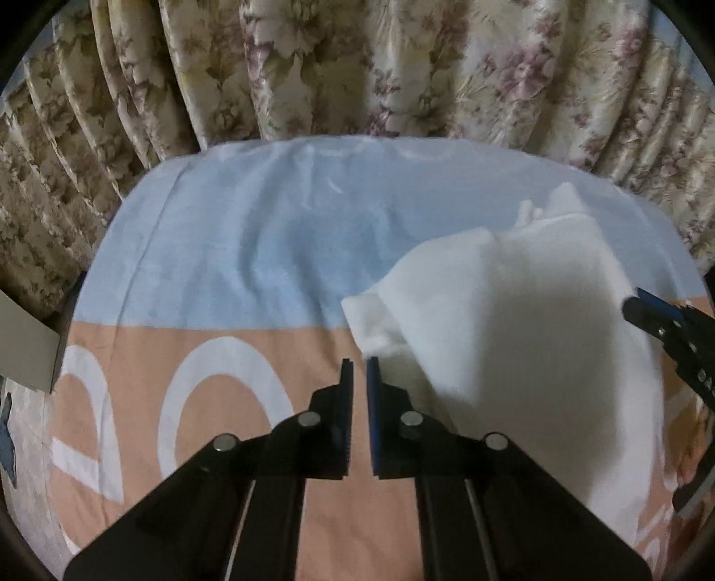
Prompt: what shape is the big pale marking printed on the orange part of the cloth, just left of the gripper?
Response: it's a curved, rounded arch, like part of a letter or number.

Prompt: Is it more than 10 centimeters from the camera to the spot at pixel (250, 250)?
Response: yes

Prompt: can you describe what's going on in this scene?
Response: a dark two-fingered gripper is reaching over a surface covered in blue and orange cloth, with a crumpled piece of white fabric lying on it. part of another dark gripper or tool shows at the right edge, and floral fabric hangs in the background.

Prompt: Which is farther out, the surface at (157, 135) or the surface at (157, 167)?
Response: the surface at (157, 135)

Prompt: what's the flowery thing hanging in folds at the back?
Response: a floral curtain or draped fabric

